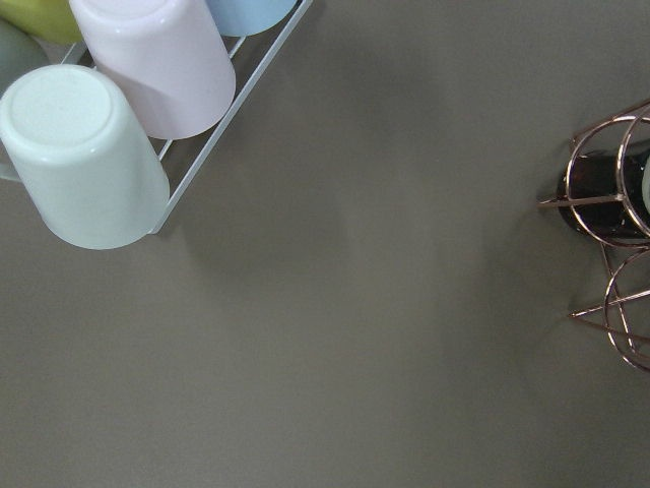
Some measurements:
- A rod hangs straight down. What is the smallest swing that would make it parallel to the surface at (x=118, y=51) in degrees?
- roughly 31°
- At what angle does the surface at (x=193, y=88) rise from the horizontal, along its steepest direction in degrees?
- roughly 71°
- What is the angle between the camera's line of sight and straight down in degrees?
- roughly 1°
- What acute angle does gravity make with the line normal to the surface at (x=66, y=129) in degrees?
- roughly 12°
